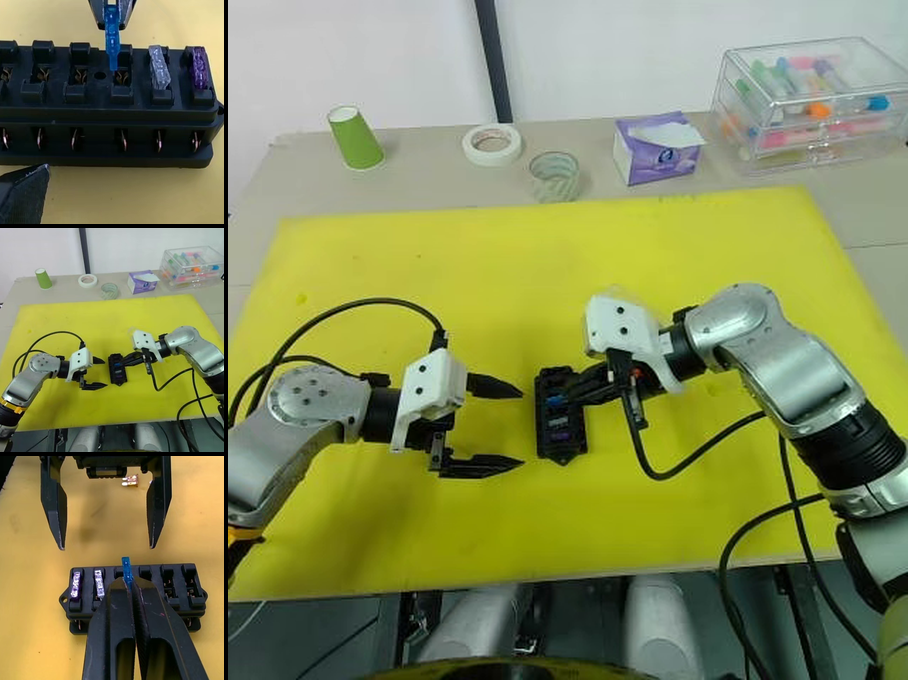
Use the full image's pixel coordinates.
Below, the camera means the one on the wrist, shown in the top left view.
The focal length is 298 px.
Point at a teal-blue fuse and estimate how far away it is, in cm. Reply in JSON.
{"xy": [114, 37], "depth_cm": 10.2}
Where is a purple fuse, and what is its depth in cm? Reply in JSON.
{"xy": [198, 66], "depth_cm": 11.1}
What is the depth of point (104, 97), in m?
0.110
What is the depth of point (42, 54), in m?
0.119
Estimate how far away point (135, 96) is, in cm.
11.1
